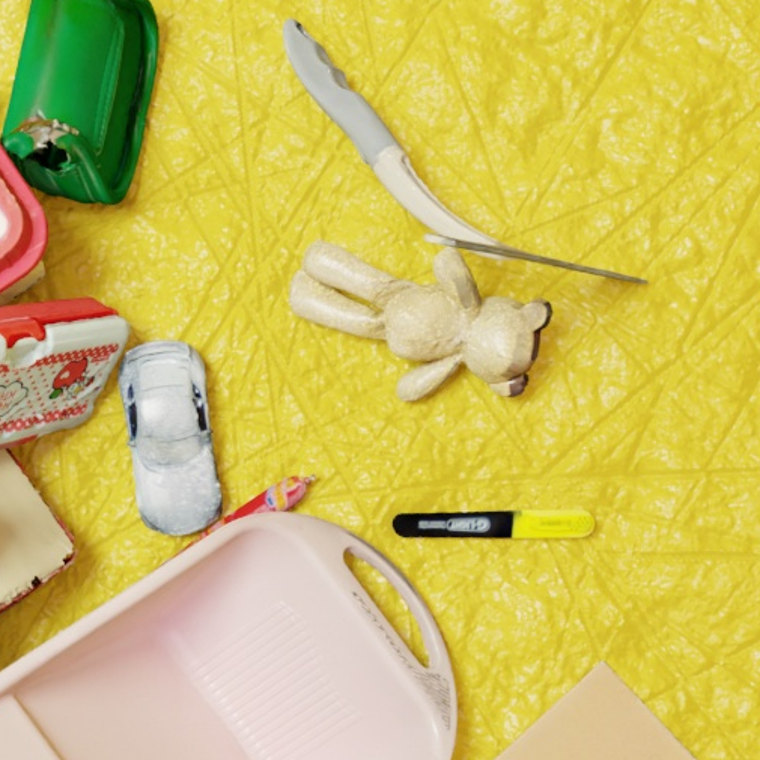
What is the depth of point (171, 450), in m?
0.834
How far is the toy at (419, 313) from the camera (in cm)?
83.6
